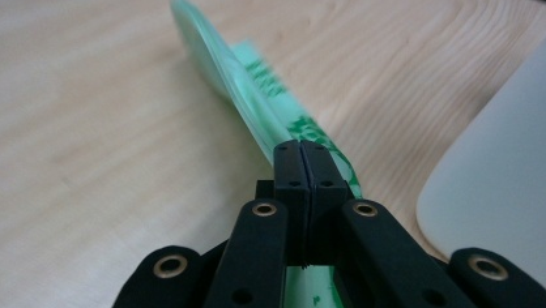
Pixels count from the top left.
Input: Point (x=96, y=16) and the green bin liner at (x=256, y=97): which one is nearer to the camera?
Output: The green bin liner at (x=256, y=97).
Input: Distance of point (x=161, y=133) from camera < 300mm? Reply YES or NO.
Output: YES.
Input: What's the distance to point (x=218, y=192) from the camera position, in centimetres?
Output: Approximately 17.1cm.
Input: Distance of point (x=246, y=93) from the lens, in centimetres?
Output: Approximately 17.4cm.
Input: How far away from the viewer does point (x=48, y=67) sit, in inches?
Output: Approximately 8.8in.
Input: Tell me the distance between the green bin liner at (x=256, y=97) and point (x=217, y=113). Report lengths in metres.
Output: Approximately 0.046m.
